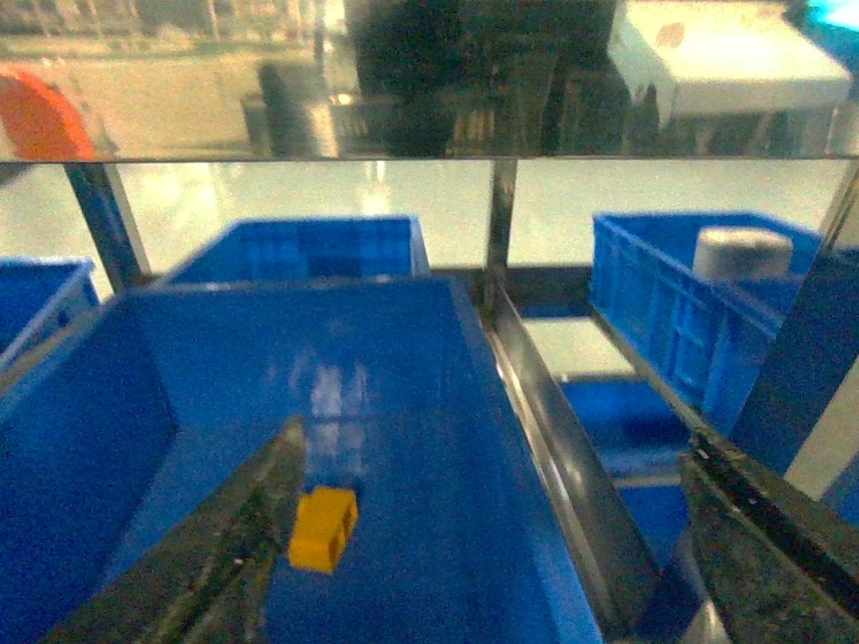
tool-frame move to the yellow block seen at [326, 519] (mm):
left by 104; down by 297; forward by 237
